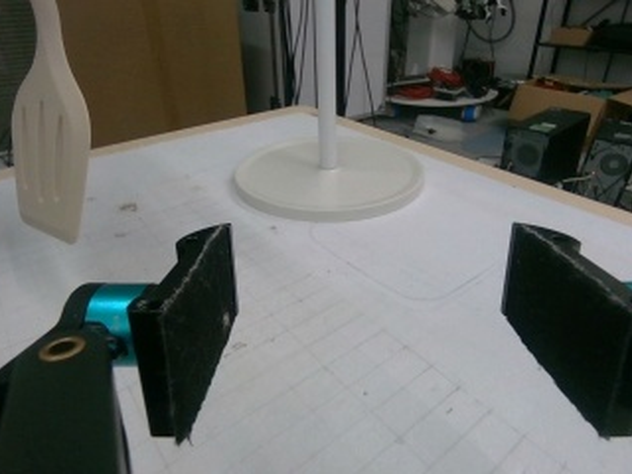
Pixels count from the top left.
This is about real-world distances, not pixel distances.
pixel (x=453, y=30) ↔ pixel (x=344, y=237) distance = 330 centimetres
pixel (x=615, y=394) ↔ pixel (x=243, y=192) distance = 39 centimetres
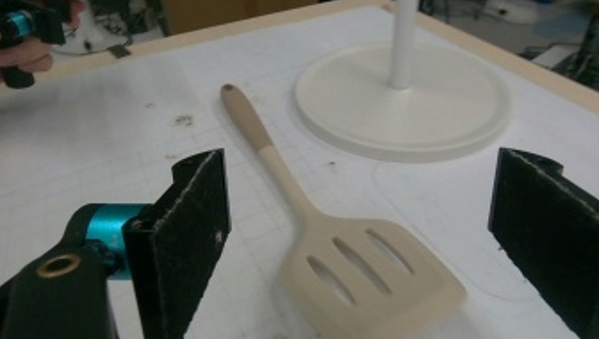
pixel (x=65, y=207) ↔ pixel (x=428, y=157) distance = 28 centimetres
pixel (x=580, y=34) ↔ pixel (x=170, y=323) distance = 265 centimetres
